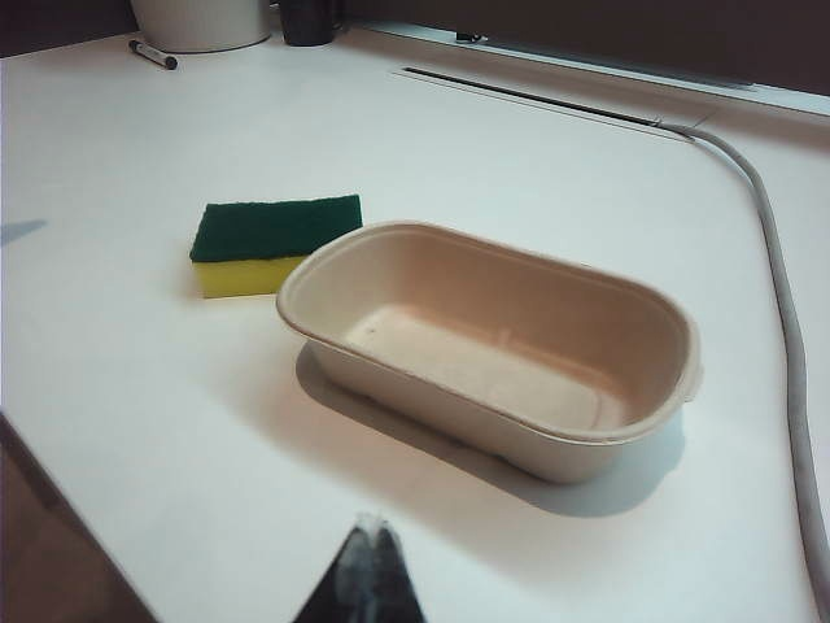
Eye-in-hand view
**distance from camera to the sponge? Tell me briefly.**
14.0 inches, roughly.

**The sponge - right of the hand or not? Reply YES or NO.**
NO.

